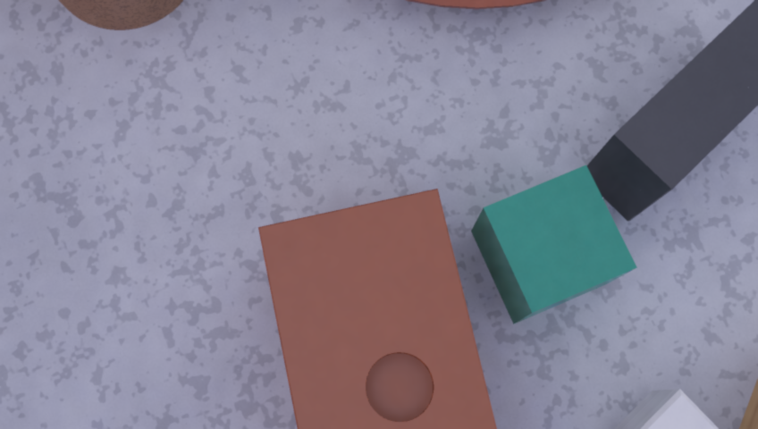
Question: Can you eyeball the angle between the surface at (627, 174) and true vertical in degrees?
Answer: About 0°

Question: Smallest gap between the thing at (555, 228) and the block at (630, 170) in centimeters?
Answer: About 1.1 cm

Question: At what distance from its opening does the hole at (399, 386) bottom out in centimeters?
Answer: About 0.5 cm

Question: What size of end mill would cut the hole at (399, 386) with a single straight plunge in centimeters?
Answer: About 2.2 cm

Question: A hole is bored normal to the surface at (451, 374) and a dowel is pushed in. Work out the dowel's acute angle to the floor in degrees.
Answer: About 90°

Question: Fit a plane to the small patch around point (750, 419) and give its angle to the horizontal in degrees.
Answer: About 90°

